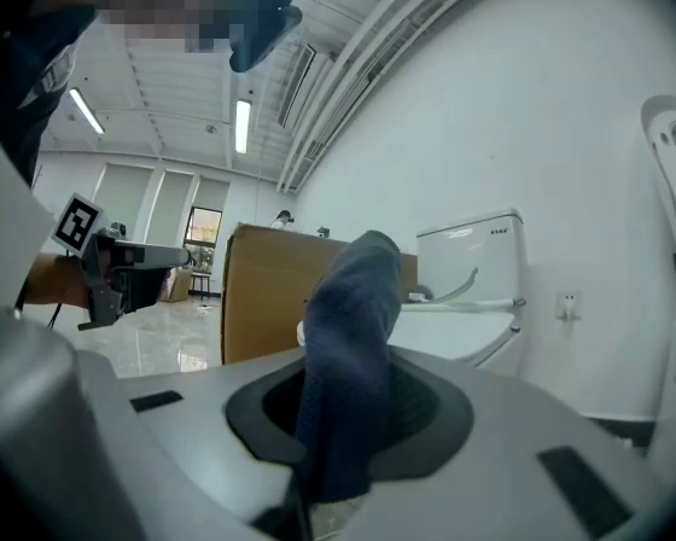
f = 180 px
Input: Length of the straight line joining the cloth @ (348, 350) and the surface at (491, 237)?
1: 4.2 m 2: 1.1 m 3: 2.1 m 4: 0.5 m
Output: 4
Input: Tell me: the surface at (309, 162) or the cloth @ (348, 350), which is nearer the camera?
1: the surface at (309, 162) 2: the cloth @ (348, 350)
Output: 2
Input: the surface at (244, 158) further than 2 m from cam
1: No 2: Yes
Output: 2
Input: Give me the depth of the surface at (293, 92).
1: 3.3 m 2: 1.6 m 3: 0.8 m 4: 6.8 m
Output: 2
